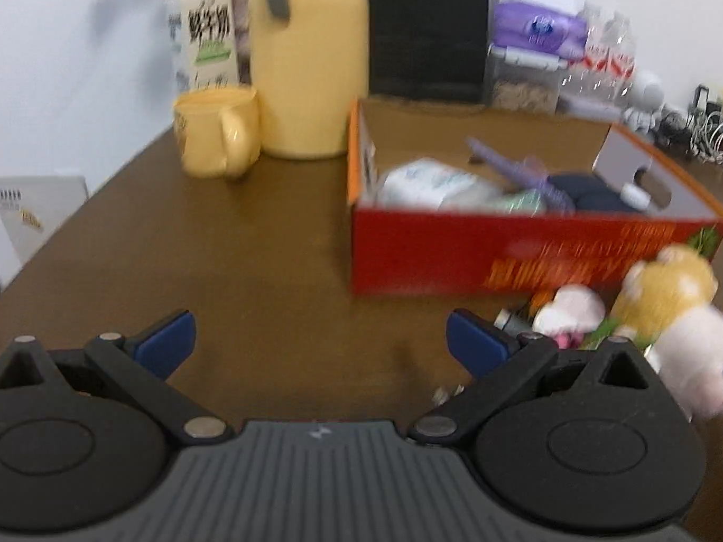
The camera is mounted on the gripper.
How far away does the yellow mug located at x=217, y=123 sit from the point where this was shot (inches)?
14.7 in.
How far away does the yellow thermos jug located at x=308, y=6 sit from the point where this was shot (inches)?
13.9 in.
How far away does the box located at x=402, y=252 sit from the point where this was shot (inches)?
8.8 in.
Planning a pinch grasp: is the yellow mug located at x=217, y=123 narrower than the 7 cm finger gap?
No.
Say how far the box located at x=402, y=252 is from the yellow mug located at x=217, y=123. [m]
0.238 m.
